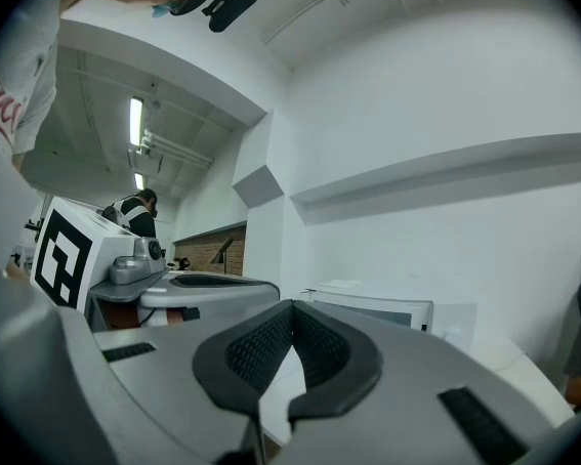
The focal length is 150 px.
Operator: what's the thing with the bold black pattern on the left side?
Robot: a white cube with a black marker pattern
Operator: In terms of depth, which comes first from the camera: the spot at pixel (342, 220) or the point at (379, 307)?
Robot: point at (379, 307)
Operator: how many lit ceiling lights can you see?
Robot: Two lit ceiling lights are visible.
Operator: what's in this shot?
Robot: A fisheye view over a gripper's black-padded fingers in a white-walled workspace, with a big black-and-white marker cube and a person at the left.
